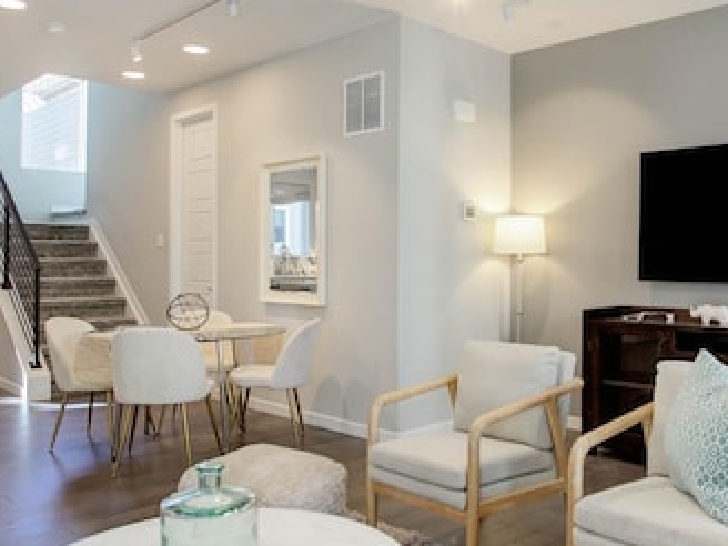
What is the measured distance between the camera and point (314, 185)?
531cm

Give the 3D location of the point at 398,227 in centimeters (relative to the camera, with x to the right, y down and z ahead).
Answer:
(24, -30, 464)

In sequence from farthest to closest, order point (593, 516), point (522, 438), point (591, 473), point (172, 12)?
point (172, 12) → point (591, 473) → point (522, 438) → point (593, 516)

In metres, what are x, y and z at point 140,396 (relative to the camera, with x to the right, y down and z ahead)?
(-1.22, 0.69, 4.28)

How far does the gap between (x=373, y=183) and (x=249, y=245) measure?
4.86 feet

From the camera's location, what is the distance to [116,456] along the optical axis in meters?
4.41

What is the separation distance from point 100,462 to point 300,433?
46.5 inches

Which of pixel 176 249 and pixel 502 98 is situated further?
pixel 176 249

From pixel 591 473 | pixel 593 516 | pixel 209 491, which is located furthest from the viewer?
pixel 591 473

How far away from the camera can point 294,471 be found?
2856 millimetres

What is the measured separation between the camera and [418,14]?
462 cm

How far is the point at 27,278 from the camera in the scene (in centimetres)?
739

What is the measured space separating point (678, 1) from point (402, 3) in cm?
169

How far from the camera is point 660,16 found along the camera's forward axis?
4.44 meters

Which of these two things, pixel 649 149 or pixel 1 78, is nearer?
pixel 649 149

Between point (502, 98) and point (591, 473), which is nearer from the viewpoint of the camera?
point (591, 473)

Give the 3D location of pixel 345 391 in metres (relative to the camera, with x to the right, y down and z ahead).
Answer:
(-0.11, 0.82, 5.07)

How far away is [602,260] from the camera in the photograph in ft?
16.0

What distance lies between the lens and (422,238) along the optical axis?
4.79m

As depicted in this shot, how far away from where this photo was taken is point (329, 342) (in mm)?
5193

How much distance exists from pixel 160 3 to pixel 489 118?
234 cm

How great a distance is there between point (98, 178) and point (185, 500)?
711cm

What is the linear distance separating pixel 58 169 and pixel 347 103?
19.5 feet
